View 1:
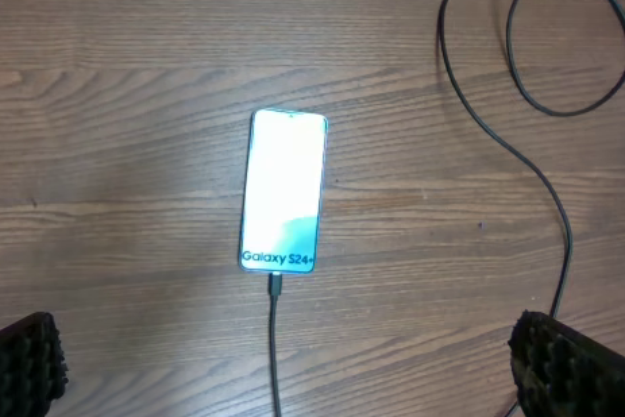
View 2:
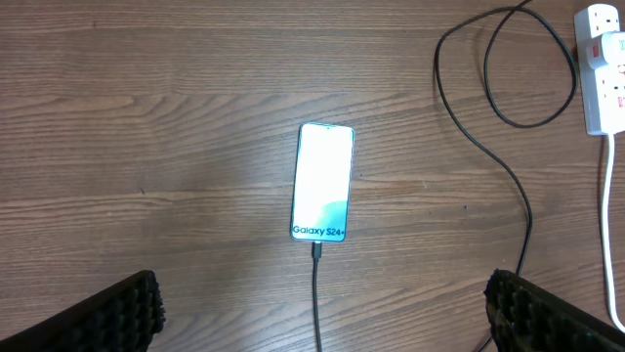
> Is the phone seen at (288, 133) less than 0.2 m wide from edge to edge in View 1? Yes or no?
Yes
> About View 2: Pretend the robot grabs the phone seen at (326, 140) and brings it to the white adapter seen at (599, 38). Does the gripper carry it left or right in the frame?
Right
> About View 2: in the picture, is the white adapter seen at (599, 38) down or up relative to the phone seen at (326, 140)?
Up
